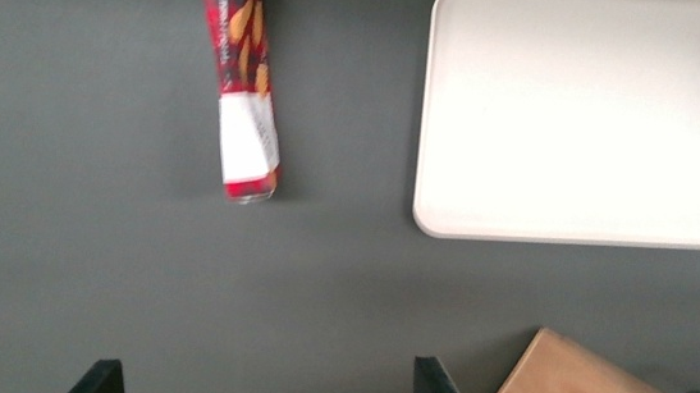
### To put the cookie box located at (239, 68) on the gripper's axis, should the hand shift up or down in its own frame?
up

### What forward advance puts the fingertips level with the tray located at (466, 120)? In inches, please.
15.1 inches

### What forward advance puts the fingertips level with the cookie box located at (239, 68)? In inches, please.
11.5 inches

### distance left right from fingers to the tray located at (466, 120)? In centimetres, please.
right: 19.1 centimetres

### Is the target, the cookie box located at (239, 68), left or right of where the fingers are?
left

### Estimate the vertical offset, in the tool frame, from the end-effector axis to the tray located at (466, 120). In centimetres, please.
up: 7.8 centimetres

